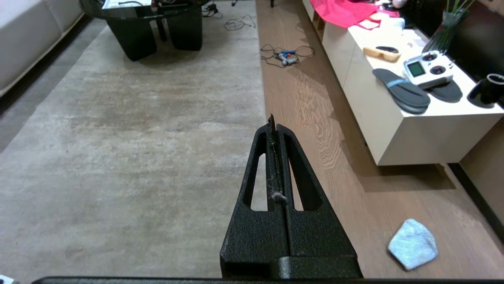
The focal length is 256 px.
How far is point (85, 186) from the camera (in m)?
1.17
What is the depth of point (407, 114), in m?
0.91
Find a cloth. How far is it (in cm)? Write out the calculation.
Position in the image: (413, 243)
Edges: (397, 261), (428, 230)
Size in the image = √((428 − 397)² + (261 − 230)²) = 44 px
True size ≈ 16.7 cm
Depth = focal length × true size / size in the image = 256 × 16.7 / 44 = 97.2 cm
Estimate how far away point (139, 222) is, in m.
1.06
